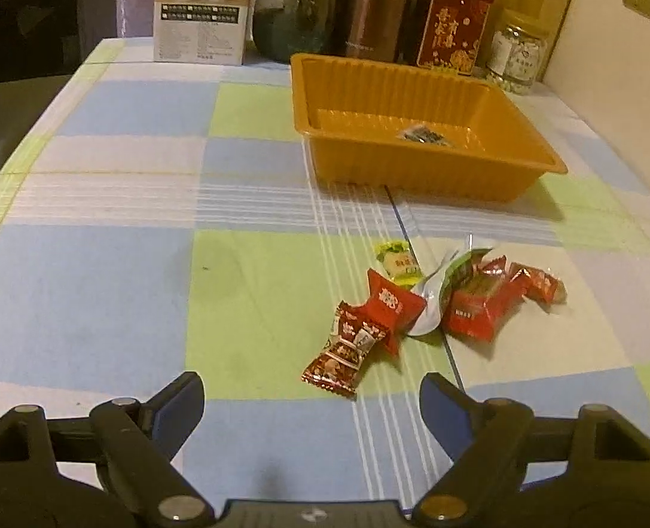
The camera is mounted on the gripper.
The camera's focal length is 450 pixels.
Say which is nearer to the lens: pixel (433, 184) or pixel (58, 415). pixel (58, 415)
For my depth test, please say which of pixel (211, 119) and pixel (265, 416) is the farther object. pixel (211, 119)
what is distance of pixel (3, 216) to the camera
A rough figure will do. 31 centimeters
Determine whether pixel (443, 216) is positioned farther from the camera than pixel (198, 252). yep
How far off is pixel (3, 216) from pixel (58, 415)? A rough figure will do. 20 centimeters
